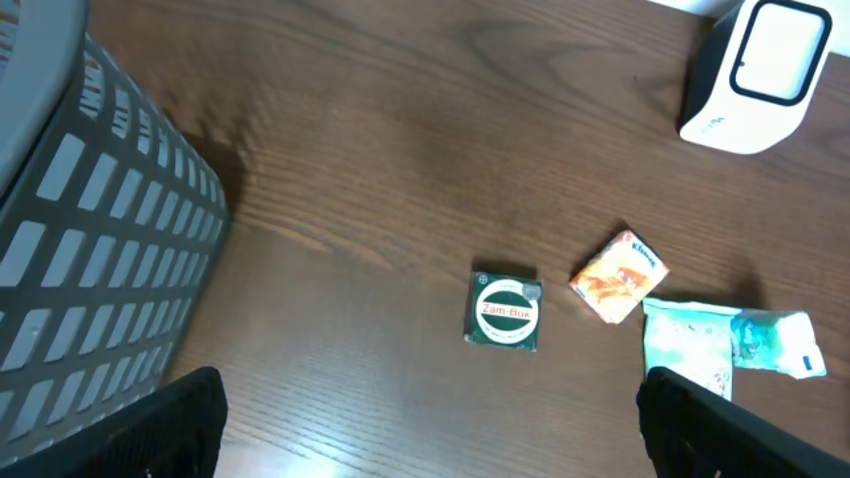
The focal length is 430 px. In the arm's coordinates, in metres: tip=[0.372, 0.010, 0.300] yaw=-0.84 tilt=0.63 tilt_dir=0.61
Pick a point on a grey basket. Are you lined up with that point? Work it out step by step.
Grey basket: pixel (116, 218)
Spot straight below the gripper: (397, 332)
Offset right in the image ≈ -0.147 m
Offset up in the image ≈ 0.063 m
Image right, in the arm's axes = (cos(yaw), sin(yaw)) = (cos(-0.84), sin(-0.84)) = (0.667, -0.745)
Image up, in the arm's axes = (-sin(yaw), cos(yaw)) = (0.745, 0.667)
Move = offset right × image right + offset up × image up = -0.147 × (0.667, -0.745) + 0.063 × (0.745, 0.667) = (-0.051, 0.152) m
New position = tip + move = (0.372, 0.010) + (-0.051, 0.152) = (0.321, 0.162) m
Distance to move = √((-0.051)² + 0.152²) = 0.160 m
Lined up (within 0.02 m)? 0.160 ≥ 0.02, so no
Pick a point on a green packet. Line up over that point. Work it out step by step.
Green packet: pixel (757, 339)
Spot straight below the gripper: (397, 332)
Offset right in the image ≈ 0.307 m
Offset up in the image ≈ -0.002 m
Image right, in the arm's axes = (cos(yaw), sin(yaw)) = (cos(-0.84), sin(-0.84)) = (0.667, -0.745)
Image up, in the arm's axes = (-sin(yaw), cos(yaw)) = (0.745, 0.667)
Move = offset right × image right + offset up × image up = 0.307 × (0.667, -0.745) + (-0.002) × (0.745, 0.667) = (0.203, -0.230) m
New position = tip + move = (0.372, 0.010) + (0.203, -0.230) = (0.575, -0.220) m
Distance to move = √(0.203² + (-0.230)²) = 0.307 m
Lined up already (within 0.02 m)? 0.307 ≥ 0.02, so no
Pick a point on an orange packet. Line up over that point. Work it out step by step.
Orange packet: pixel (624, 272)
Spot straight below the gripper: (397, 332)
Offset right in the image ≈ 0.204 m
Offset up in the image ≈ 0.055 m
Image right, in the arm's axes = (cos(yaw), sin(yaw)) = (cos(-0.84), sin(-0.84)) = (0.667, -0.745)
Image up, in the arm's axes = (-sin(yaw), cos(yaw)) = (0.745, 0.667)
Move = offset right × image right + offset up × image up = 0.204 × (0.667, -0.745) + 0.055 × (0.745, 0.667) = (0.177, -0.115) m
New position = tip + move = (0.372, 0.010) + (0.177, -0.115) = (0.549, -0.105) m
Distance to move = √(0.177² + (-0.115)²) = 0.211 m
Lined up already (within 0.02 m)? 0.211 ≥ 0.02, so no
